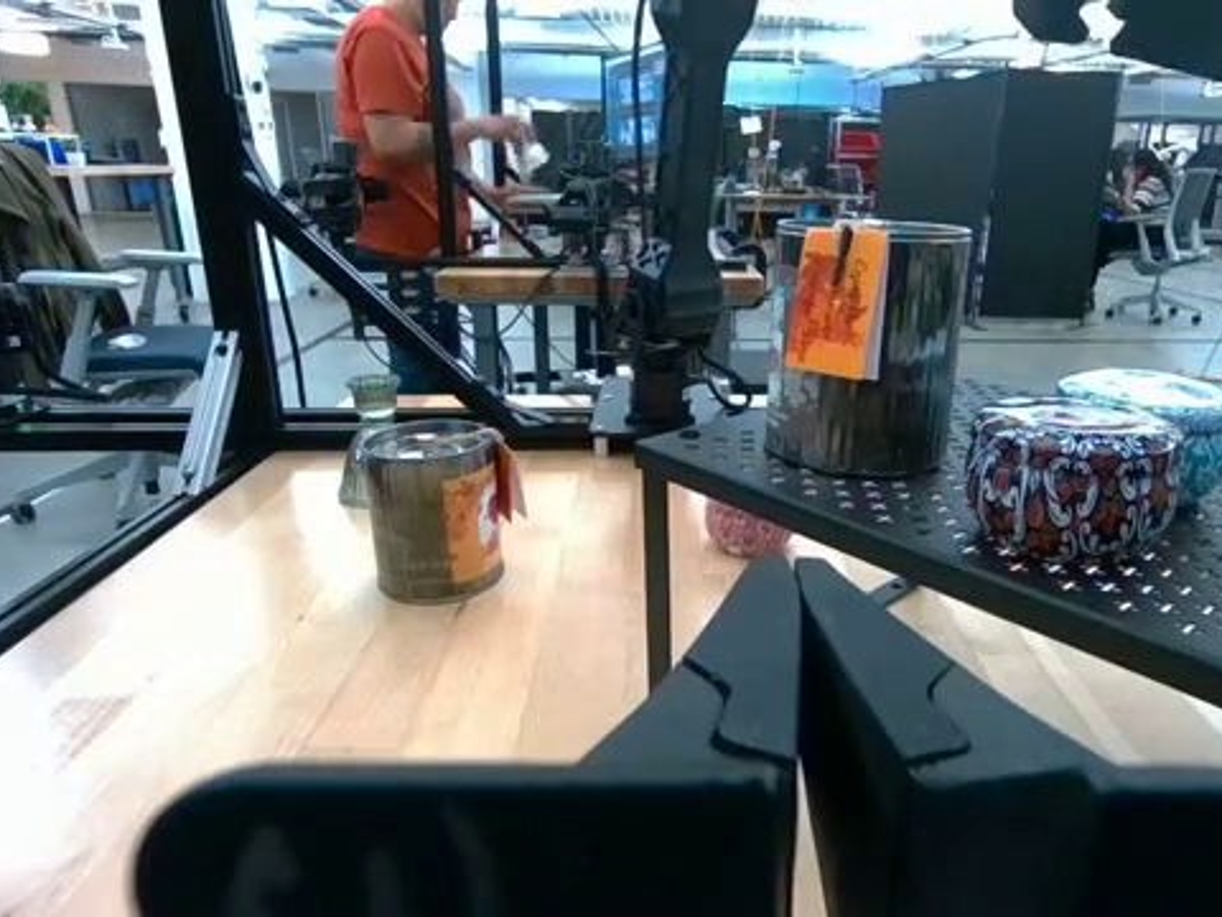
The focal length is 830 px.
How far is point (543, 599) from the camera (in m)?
0.500
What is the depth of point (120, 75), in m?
3.789
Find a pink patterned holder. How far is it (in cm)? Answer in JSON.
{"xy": [1070, 459], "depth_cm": 23.8}
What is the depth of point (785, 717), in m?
0.065
